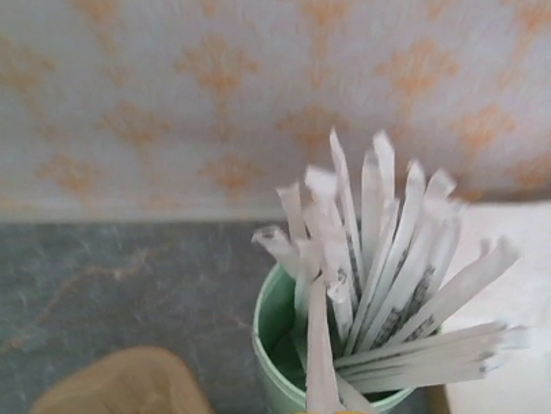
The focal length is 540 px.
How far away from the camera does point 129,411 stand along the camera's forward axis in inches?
14.04

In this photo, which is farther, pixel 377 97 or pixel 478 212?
pixel 478 212

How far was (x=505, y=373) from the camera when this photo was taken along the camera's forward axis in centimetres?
38.3

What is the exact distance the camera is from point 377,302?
12.19 inches

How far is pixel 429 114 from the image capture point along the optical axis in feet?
1.396

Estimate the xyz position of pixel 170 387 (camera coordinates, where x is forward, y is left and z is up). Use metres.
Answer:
(0.334, 0.065, -0.113)

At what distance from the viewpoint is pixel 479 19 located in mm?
350

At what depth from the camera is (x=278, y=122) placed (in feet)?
1.429

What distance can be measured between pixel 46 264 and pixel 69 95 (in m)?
0.160

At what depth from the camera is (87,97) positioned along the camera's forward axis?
16.23 inches

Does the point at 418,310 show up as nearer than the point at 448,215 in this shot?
No

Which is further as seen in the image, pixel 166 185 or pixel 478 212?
pixel 166 185

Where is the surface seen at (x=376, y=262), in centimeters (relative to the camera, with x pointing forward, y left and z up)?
(29.4, -5.7, -3.1)

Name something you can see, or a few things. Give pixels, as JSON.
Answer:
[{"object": "pale green cup", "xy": [277, 353]}]

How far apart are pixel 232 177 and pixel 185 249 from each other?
0.257ft

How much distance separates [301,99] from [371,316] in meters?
0.181

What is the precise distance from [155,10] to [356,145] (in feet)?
0.637

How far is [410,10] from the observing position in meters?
0.345
